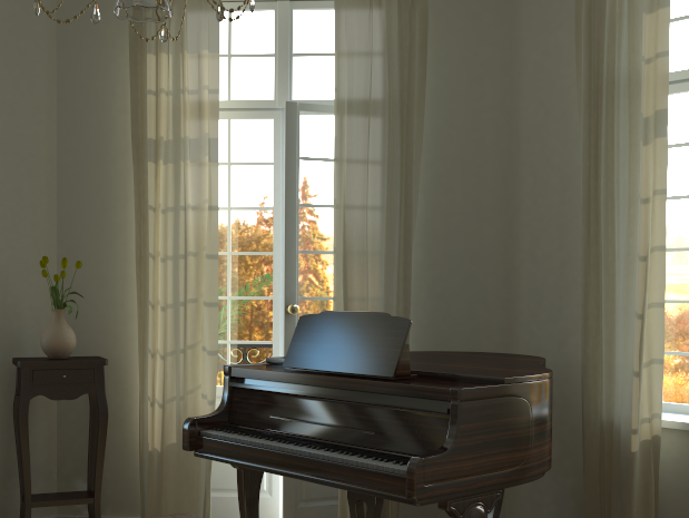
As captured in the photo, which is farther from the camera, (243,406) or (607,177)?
(607,177)

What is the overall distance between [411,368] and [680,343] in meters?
1.94

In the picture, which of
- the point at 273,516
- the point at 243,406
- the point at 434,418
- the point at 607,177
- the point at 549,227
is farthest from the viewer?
the point at 273,516

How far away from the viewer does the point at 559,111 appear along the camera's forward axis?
5.86 meters

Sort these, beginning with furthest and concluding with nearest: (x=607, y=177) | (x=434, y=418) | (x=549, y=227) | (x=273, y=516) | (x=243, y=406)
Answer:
(x=273, y=516), (x=549, y=227), (x=607, y=177), (x=243, y=406), (x=434, y=418)

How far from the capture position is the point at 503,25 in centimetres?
613

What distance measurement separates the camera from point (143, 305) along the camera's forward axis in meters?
5.97

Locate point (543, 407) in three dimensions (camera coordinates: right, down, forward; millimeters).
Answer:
(848, 633, 4245)

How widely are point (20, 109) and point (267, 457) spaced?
116 inches

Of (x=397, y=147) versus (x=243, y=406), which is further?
(x=397, y=147)

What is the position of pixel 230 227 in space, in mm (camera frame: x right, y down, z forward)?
(-741, -203, 6427)

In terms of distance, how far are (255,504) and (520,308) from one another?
207 cm

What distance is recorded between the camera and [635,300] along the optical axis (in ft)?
17.1

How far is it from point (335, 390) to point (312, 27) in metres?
2.94

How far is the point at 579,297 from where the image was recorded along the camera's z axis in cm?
572

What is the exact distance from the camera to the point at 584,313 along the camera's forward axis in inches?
214

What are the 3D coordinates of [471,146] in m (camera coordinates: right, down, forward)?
(0.77, -0.68, 6.11)

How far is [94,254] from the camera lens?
6111mm

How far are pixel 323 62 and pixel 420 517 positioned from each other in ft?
9.65

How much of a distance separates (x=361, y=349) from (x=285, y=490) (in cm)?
201

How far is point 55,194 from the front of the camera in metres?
6.12

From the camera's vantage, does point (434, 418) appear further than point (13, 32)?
No

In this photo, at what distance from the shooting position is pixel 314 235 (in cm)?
619
